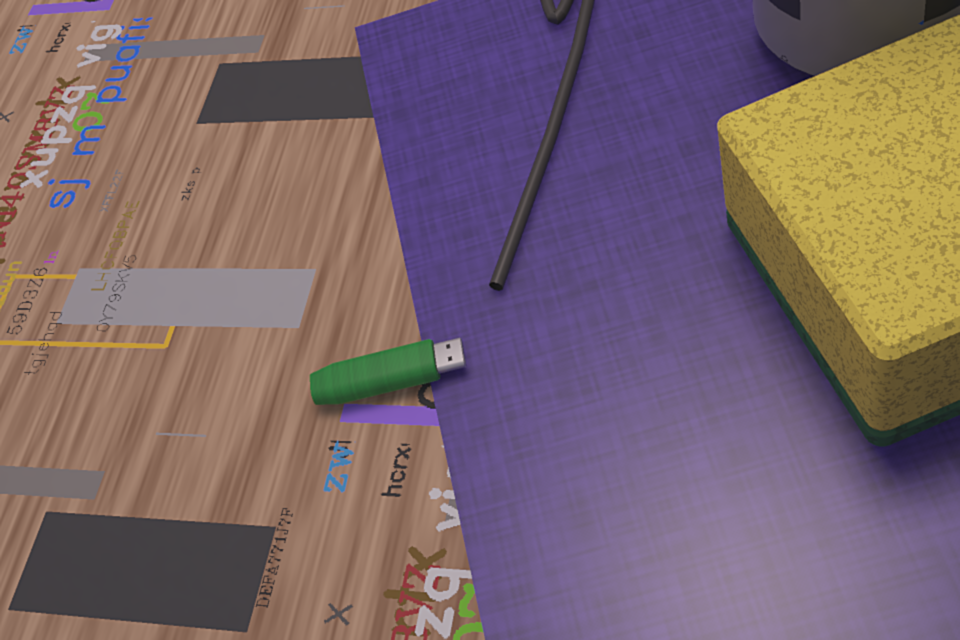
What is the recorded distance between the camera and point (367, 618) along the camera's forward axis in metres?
0.27

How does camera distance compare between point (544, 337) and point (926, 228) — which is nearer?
point (926, 228)

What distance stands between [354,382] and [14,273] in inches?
4.81

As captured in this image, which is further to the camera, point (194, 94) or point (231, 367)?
point (194, 94)

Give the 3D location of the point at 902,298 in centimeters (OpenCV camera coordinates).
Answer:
(8.2, -0.4, 23.6)

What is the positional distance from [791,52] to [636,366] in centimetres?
9.6

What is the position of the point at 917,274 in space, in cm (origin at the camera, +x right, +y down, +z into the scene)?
(8.5, -0.9, 23.8)

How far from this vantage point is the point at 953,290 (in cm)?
23.4

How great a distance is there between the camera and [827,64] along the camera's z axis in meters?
0.31

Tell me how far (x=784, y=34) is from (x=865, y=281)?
0.319 feet

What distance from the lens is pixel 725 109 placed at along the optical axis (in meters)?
0.32

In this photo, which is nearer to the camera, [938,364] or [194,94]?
[938,364]

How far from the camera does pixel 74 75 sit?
1.298ft

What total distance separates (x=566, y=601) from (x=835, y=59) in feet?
0.50

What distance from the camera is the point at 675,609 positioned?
25.0 cm

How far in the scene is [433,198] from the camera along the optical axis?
0.33m

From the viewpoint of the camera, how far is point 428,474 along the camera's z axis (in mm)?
282
